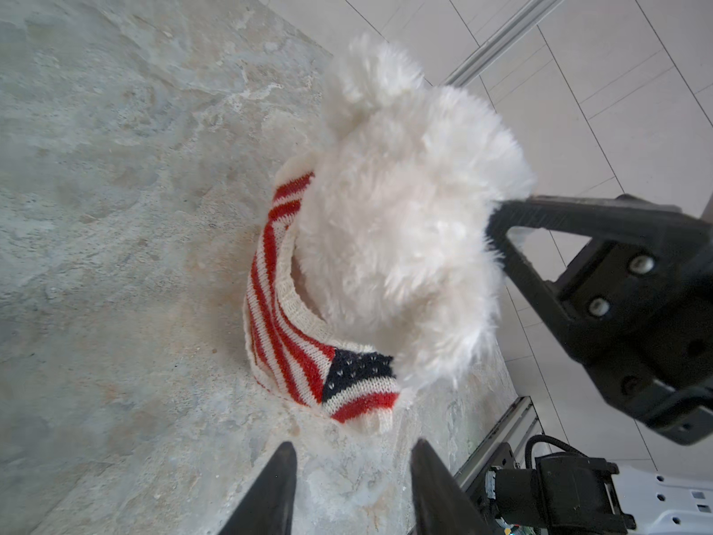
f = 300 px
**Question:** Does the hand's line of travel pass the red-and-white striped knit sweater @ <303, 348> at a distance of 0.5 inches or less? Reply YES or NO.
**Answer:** NO.

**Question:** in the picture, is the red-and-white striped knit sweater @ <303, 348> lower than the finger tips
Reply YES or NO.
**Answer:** NO.

